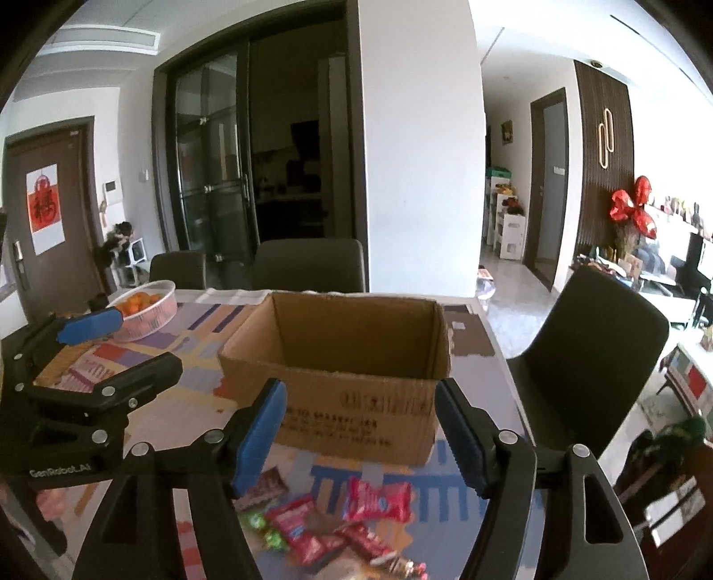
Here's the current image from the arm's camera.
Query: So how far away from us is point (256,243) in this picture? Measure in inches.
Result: 65.6 inches
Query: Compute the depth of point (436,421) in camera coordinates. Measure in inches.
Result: 9.4 inches
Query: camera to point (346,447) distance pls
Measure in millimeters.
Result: 286 millimeters
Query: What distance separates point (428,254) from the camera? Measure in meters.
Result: 1.399 meters
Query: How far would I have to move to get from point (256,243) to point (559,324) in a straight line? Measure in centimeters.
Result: 168.4 centimeters
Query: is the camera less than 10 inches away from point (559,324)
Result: Nope
